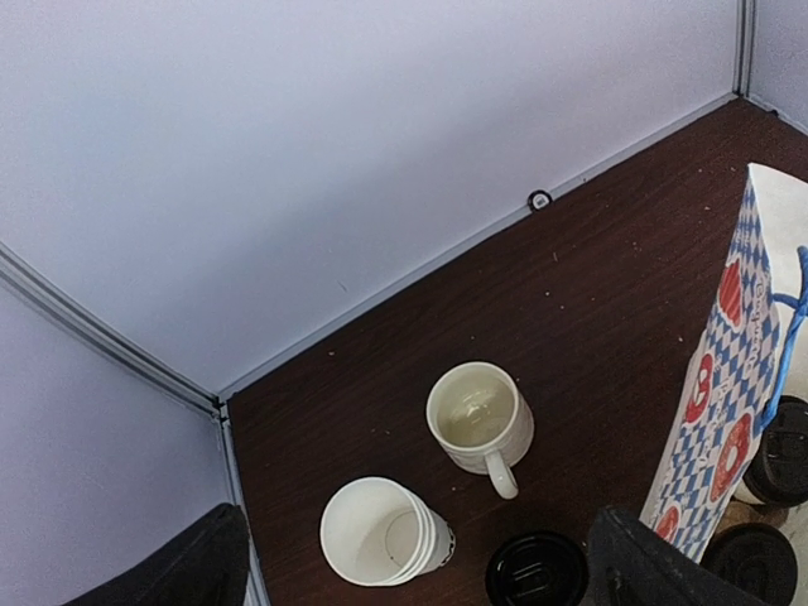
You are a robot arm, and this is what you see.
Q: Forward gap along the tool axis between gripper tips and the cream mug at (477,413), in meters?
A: Measured along the approach axis, the fingertips are short of the cream mug at (477,413) by 0.308 m.
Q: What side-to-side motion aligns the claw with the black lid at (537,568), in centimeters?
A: In the left-right direction, the black lid at (537,568) is displaced from the claw by 10.6 cm to the right.
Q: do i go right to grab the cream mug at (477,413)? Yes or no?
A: yes
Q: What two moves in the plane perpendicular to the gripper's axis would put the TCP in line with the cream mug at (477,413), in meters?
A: To line the gripper up with the cream mug at (477,413) in its own frame, it should move 0.064 m to the right and 0.199 m down.
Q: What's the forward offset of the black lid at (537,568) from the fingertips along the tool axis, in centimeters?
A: Along the gripper's pointing direction, the black lid at (537,568) lies ahead of the fingertips by 13.9 cm.
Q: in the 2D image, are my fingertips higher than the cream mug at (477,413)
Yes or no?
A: No.
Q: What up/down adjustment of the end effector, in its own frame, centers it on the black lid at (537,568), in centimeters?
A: In the end effector's frame, the vertical correction needed to align with the black lid at (537,568) is 25.1 cm down.
